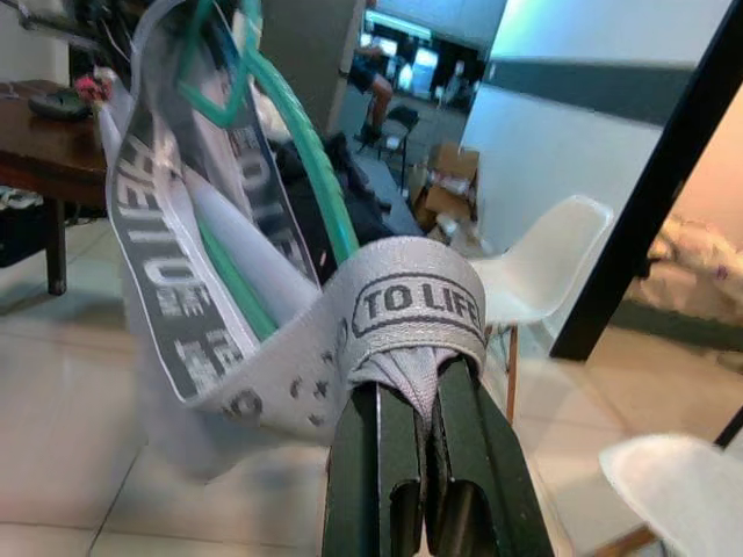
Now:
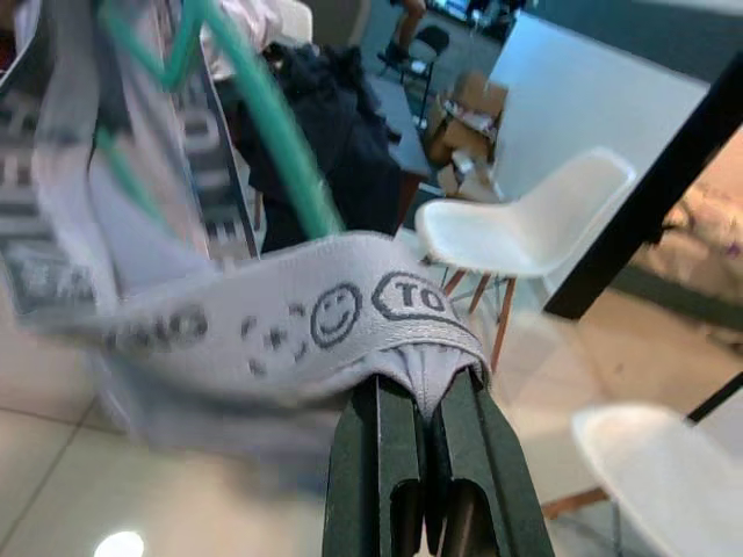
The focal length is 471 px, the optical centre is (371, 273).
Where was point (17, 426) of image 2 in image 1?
[37, 541]
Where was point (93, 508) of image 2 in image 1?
out of view
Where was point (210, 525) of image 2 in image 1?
out of view
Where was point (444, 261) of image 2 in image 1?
hidden
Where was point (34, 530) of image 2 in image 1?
out of view
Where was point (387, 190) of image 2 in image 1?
hidden
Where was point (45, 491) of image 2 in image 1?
out of view
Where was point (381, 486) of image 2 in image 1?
on the gripper
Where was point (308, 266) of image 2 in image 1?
moved
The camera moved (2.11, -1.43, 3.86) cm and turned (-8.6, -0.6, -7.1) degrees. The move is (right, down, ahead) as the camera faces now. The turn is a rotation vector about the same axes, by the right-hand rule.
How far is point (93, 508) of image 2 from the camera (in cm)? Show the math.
Same point in image 1: out of view, so can't triangulate
Depth ≈ 86.2 cm
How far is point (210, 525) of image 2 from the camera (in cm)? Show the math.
Same point in image 1: out of view, so can't triangulate
Depth ≈ 88.6 cm
